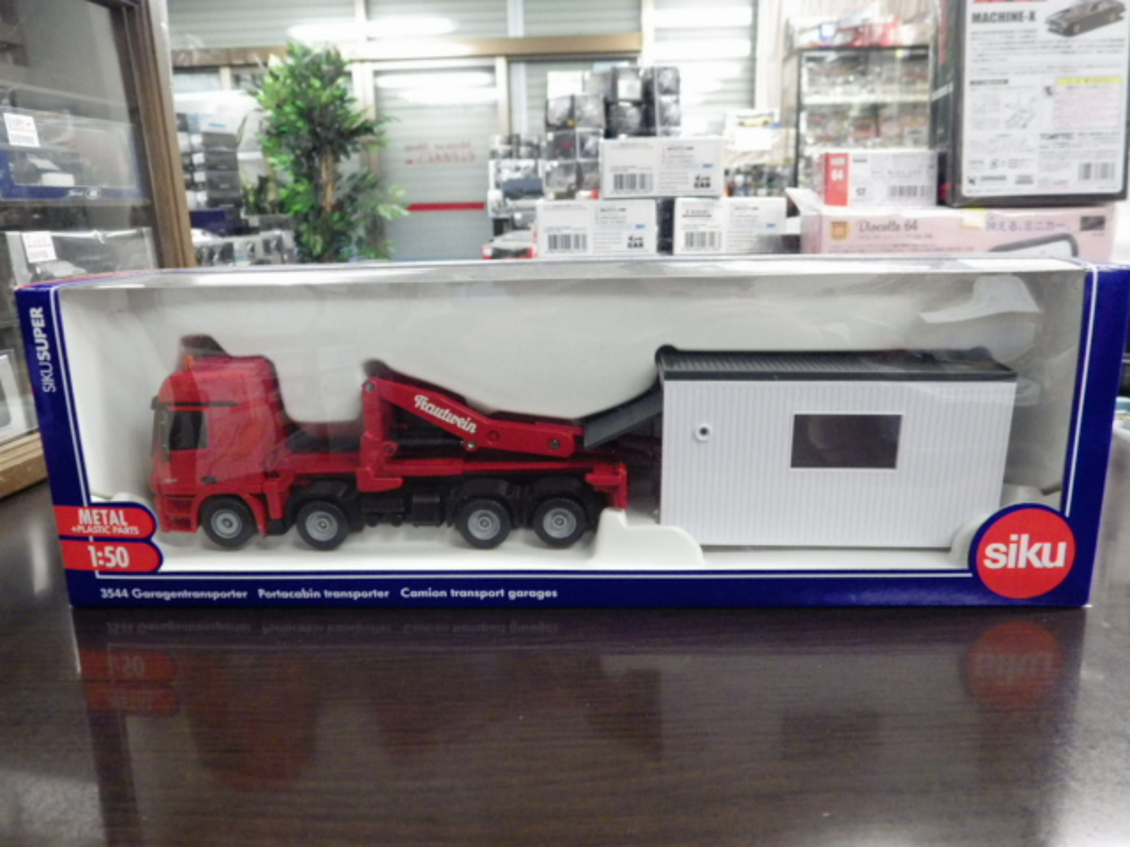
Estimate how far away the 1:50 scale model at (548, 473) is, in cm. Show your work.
Edge pixels: (150, 441), (1005, 462)
Real size: about 35.2 cm
Apparent size = sqrt((1005 - 150)^2 + (462 - 441)^2) = 855 px
Focal length: about 880 px
Depth = focal length * real size / apparent size = 880 * 35.2 / 855 = 36.2 cm
